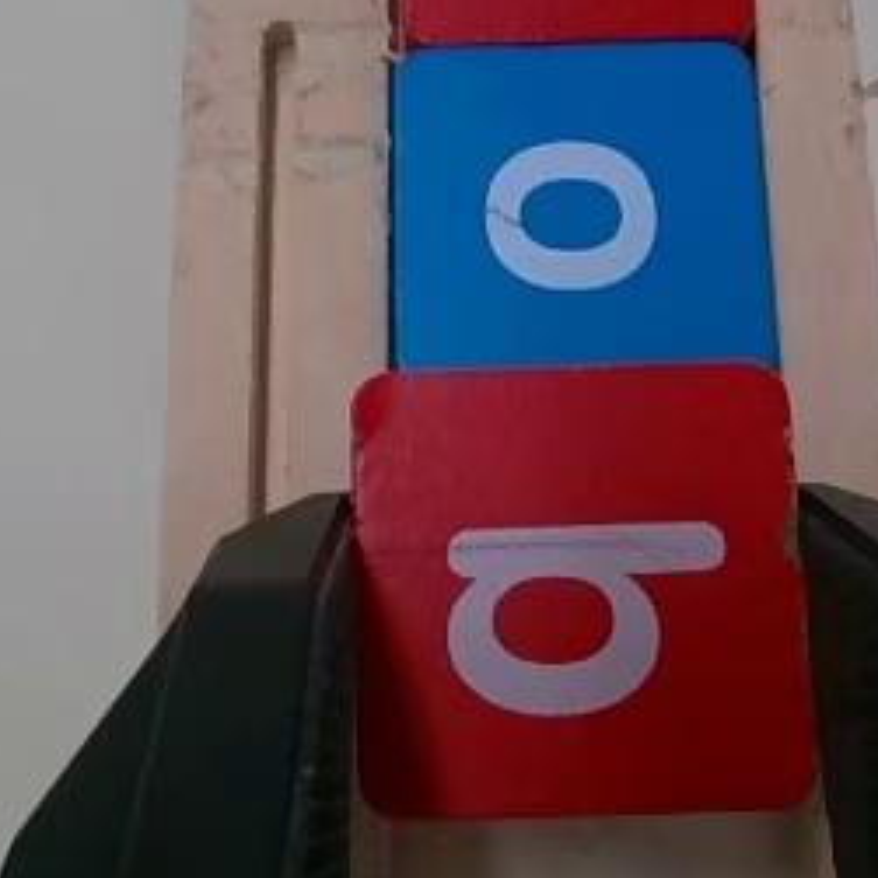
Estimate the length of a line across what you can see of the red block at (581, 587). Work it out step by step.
Physical size ≈ 2.9 cm
Endpoints: (576, 372), (588, 813)
Apparent size = √((588 - 576)² + (813 - 372)²) = 441 px
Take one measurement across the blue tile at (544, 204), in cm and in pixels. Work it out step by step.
Physical size ≈ 3.0 cm
Endpoints: (393, 204), (764, 204)
Apparent size = 764 - 393 = 371 px
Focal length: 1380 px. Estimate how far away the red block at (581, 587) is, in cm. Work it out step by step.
Depth = focal length × physical size / apparent size = 1380 × 2.9 / 441 = 9.1 cm
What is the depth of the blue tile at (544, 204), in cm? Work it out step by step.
Depth = focal length × physical size / apparent size = 1380 × 3.0 / 371 = 11.2 cm
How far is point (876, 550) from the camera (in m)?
0.083
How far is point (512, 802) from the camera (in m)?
0.088
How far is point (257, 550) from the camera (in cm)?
8.6
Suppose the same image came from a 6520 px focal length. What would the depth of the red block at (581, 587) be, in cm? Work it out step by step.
Depth = focal length × physical size / apparent size = 6520 × 2.9 / 441 = 42.9 cm
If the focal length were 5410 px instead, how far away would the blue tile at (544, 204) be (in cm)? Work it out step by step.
Depth = focal length × physical size / apparent size = 5410 × 3.0 / 371 = 43.7 cm
